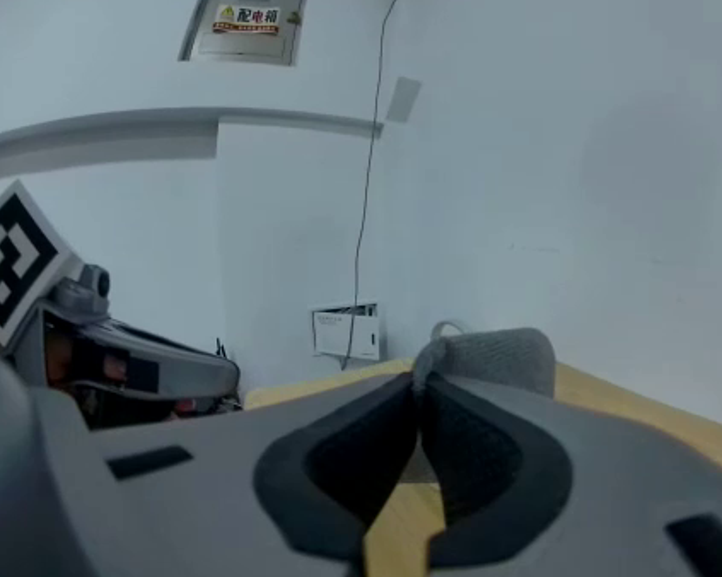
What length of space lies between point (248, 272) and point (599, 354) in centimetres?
111.9

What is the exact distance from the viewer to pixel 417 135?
876 mm

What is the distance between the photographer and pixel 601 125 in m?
0.271

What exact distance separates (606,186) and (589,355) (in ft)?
1.101

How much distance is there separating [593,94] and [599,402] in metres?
0.571

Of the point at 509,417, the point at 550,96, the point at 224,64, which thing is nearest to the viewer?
the point at 509,417

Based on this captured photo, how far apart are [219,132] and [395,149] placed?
713mm

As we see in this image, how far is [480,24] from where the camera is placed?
454mm

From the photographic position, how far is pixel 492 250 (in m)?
0.611

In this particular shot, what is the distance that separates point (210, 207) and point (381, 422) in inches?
45.57

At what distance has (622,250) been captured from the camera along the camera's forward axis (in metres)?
0.296

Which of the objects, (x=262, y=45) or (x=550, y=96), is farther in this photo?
(x=262, y=45)

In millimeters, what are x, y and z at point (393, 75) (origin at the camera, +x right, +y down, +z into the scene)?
(96, -874, 846)

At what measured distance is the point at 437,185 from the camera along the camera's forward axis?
80.1 cm

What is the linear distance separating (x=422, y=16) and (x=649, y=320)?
1.300 meters

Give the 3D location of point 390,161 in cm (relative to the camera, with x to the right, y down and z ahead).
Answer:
(11.0, -54.4, 101.3)

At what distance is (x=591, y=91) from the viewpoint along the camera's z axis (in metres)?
0.265

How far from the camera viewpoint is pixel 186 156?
91.1 cm

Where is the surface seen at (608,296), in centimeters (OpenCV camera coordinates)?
(44.1, 3.1, 33.6)

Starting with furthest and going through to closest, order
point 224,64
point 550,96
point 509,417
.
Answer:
point 224,64, point 550,96, point 509,417

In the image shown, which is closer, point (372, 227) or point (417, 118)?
point (417, 118)

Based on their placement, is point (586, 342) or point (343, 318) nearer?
point (586, 342)

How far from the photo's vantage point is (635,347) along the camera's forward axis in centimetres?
29.3
